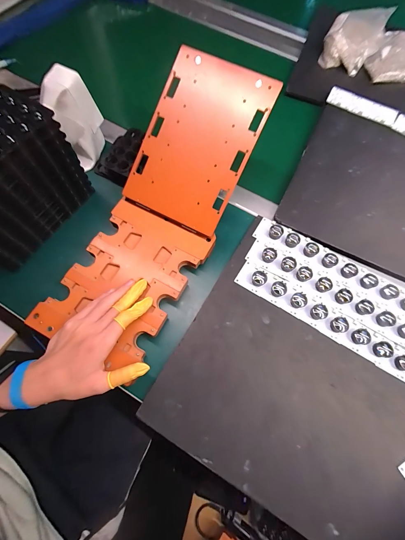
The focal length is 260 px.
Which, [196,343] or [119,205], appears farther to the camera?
[119,205]

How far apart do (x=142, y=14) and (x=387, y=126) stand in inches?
27.61

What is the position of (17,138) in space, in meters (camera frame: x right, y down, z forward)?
(-0.224, -0.159, 0.312)

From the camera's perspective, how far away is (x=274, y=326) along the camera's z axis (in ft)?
1.272

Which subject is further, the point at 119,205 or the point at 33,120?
the point at 119,205

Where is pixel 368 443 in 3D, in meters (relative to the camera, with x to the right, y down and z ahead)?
(0.218, 0.227, 0.339)

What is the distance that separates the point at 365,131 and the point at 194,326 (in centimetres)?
51.3

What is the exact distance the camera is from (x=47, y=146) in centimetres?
34.3

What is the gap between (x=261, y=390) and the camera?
354 millimetres

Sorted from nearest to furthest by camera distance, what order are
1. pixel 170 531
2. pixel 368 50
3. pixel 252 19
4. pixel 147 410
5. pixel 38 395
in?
pixel 38 395, pixel 147 410, pixel 368 50, pixel 252 19, pixel 170 531

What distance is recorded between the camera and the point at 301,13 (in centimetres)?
97.1

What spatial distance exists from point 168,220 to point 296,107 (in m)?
0.408

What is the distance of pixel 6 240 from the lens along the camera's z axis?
375 millimetres

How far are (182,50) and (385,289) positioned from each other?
47.1 centimetres

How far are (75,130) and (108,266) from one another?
0.246 meters

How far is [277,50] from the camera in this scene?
0.622m

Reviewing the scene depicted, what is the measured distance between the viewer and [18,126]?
315 millimetres

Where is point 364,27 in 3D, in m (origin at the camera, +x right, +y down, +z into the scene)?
(0.371, -0.556, 0.592)

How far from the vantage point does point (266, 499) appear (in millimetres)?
318

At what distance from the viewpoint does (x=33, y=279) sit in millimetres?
418

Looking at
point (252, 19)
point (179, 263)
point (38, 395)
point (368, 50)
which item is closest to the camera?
point (38, 395)

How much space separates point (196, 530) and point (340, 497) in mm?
630

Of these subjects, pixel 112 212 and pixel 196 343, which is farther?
pixel 112 212
